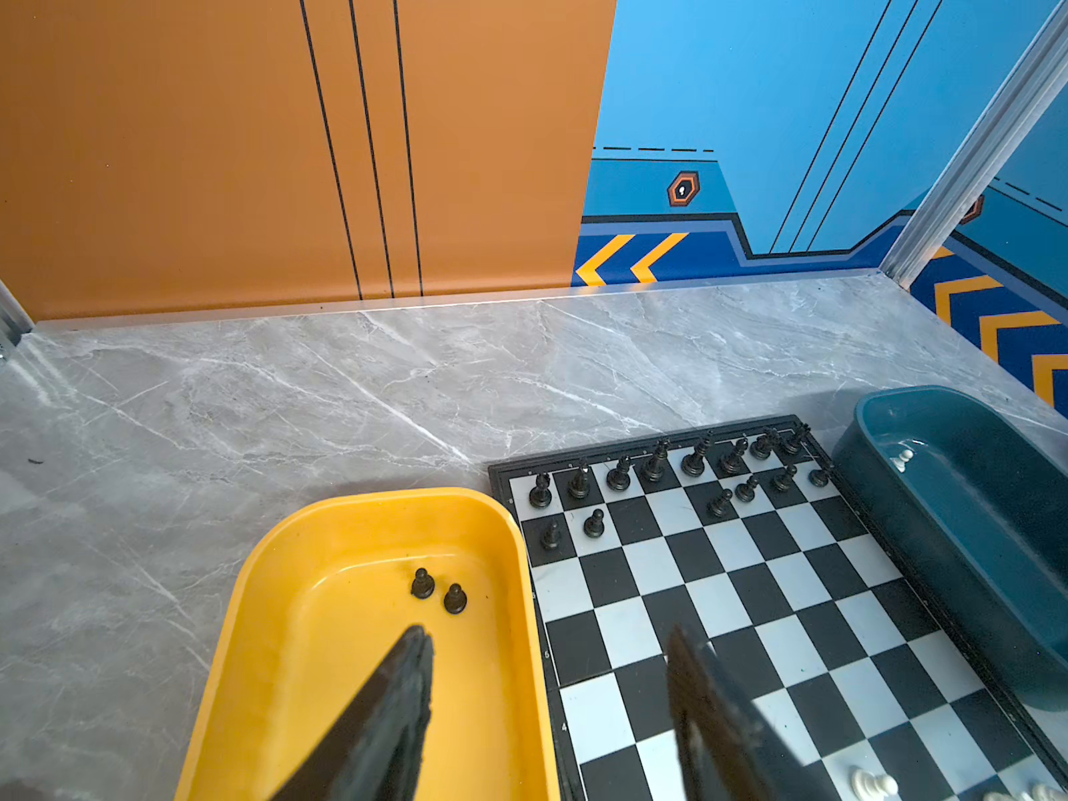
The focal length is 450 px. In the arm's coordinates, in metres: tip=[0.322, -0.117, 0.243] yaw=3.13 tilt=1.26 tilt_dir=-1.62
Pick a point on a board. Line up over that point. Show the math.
Board: at (781, 582)
Where the gripper would land: (492, 798)
Offset right in the picture ≈ 0.206 m
Offset up in the picture ≈ 0.114 m
Picture right, in the arm's axes = (cos(yaw), sin(yaw)) = (cos(3.13), sin(3.13)) = (-1.000, 0.012)
Picture up, in the arm's axes = (-sin(yaw), cos(yaw)) = (-0.012, -1.000)
Move = offset right · picture right + offset up · picture up = 0.206 · (-1.000, 0.012) + 0.114 · (-0.012, -1.000) = (-0.207, -0.112) m
Target = tip + move = (0.322, -0.117) + (-0.207, -0.112) = (0.115, -0.229) m
Length of the move = √((-0.207)² + (-0.112)²) = 0.235 m
Lined up to begin with (within 0.02 m)? 0.235 ≥ 0.02, so no
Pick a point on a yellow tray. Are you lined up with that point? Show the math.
Yellow tray: at (323, 607)
Where the gripper would land: (492, 798)
Offset right in the picture ≈ -0.122 m
Offset up in the picture ≈ 0.092 m
Picture right, in the arm's axes = (cos(yaw), sin(yaw)) = (cos(3.13), sin(3.13)) = (-1.000, 0.012)
Picture up, in the arm's axes = (-sin(yaw), cos(yaw)) = (-0.012, -1.000)
Move = offset right · picture right + offset up · picture up = -0.122 · (-1.000, 0.012) + 0.092 · (-0.012, -1.000) = (0.121, -0.093) m
Target = tip + move = (0.322, -0.117) + (0.121, -0.093) = (0.443, -0.210) m
Length of the move = √(0.121² + (-0.093)²) = 0.153 m
Lined up (within 0.02 m)? 0.153 ≥ 0.02, so no
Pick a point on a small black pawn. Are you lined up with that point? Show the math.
Small black pawn: at (541, 496)
Where the gripper would land: (492, 798)
Offset right in the picture ≈ 0.023 m
Offset up in the picture ≈ 0.168 m
Picture right, in the arm's axes = (cos(yaw), sin(yaw)) = (cos(3.13), sin(3.13)) = (-1.000, 0.012)
Picture up, in the arm's axes = (-sin(yaw), cos(yaw)) = (-0.012, -1.000)
Move = offset right · picture right + offset up · picture up = 0.023 · (-1.000, 0.012) + 0.168 · (-0.012, -1.000) = (-0.025, -0.168) m
Target = tip + move = (0.322, -0.117) + (-0.025, -0.168) = (0.297, -0.285) m
Length of the move = √((-0.025)² + (-0.168)²) = 0.170 m
Lined up (within 0.02 m)? 0.170 ≥ 0.02, so no
